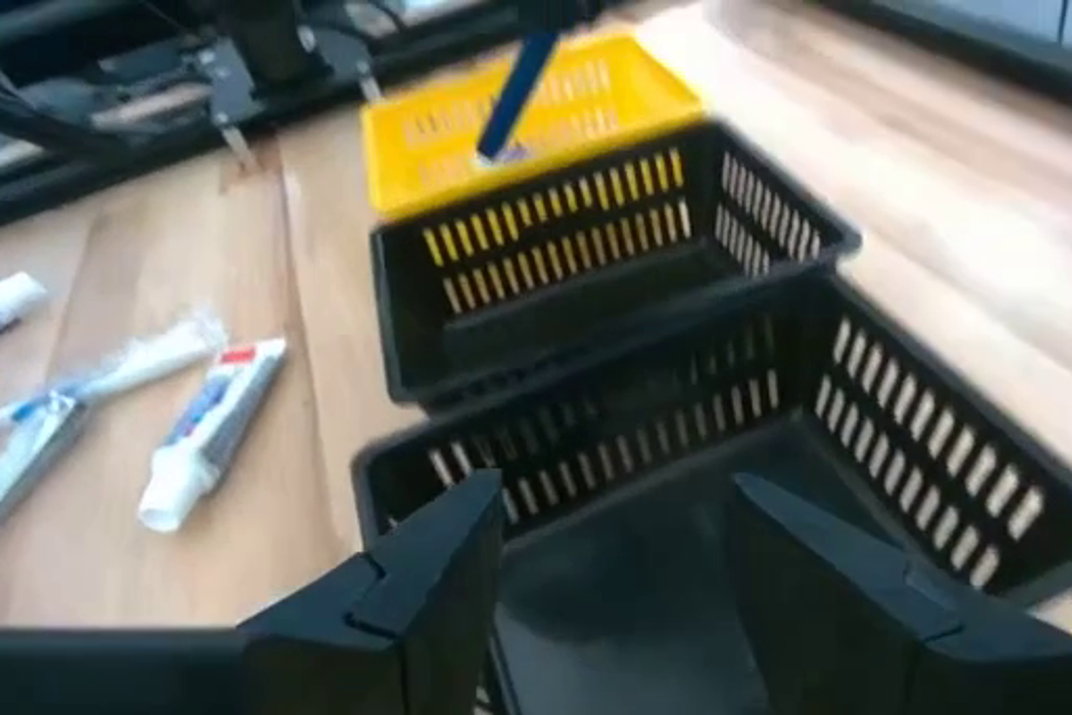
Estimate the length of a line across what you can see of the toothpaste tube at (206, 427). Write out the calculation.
Real size ≈ 2.7 cm
Edge pixels: (184, 412), (238, 448)
Size in the image = √((238 - 184)² + (448 - 412)²) = 65 px
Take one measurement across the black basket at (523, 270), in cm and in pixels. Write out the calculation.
Real size ≈ 15.3 cm
Edge pixels: (381, 328), (802, 190)
Size in the image = √((802 - 381)² + (328 - 190)²) = 443 px
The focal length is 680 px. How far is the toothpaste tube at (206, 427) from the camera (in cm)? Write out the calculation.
Depth = focal length · real size / size in the image = 680 · 2.7 / 65 = 28.2 cm
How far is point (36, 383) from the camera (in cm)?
34.5
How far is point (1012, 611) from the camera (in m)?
0.06
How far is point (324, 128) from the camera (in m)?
0.50
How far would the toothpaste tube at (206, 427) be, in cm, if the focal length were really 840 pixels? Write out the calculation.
Depth = focal length · real size / size in the image = 840 · 2.7 / 65 = 34.9 cm
